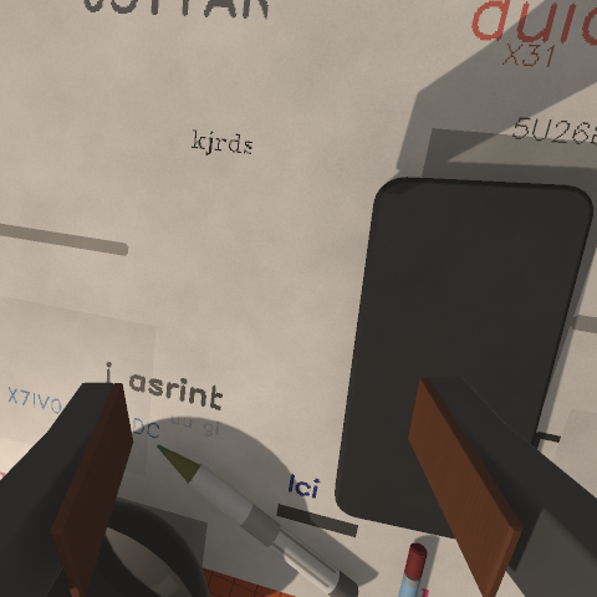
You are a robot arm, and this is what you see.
> How far left or right should I steer the arm to line up with the phone? Answer in mm.
72 millimetres to the right.
> Pixel column 322, row 124 - right of the hand or not? (Y/N)
Y.
> How far does the arm still need to advance before the fingertips are even with pixel column 322, row 124? Answer in mm.
87 millimetres.
> From where the fingers are now, what move reaches the bowl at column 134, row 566? Give all three directions. Answer in mm.
65 millimetres to the left, then 156 millimetres down, then 54 millimetres forward.
> What's the remaining forward stroke to the marker at column 263, row 526? Answer in mm.
43 millimetres.
> Pixel column 425, row 282 on the left side of the tool? (Y/N)
N.
> How much should the hand move up or down, in its own frame, to line up with pixel column 425, row 282? Answer in mm.
11 millimetres up.
